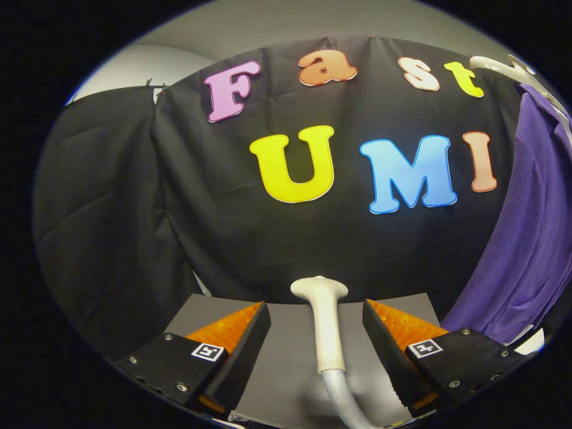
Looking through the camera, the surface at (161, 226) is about 726 millimeters away.
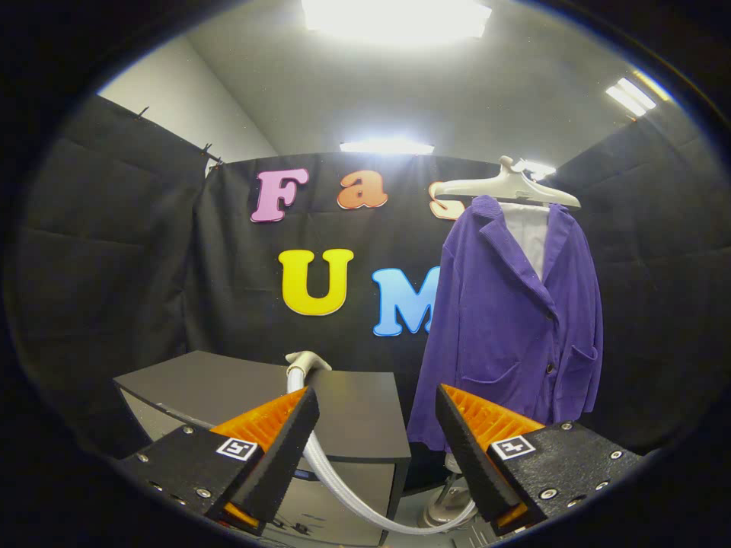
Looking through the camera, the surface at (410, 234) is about 1054 millimeters away.
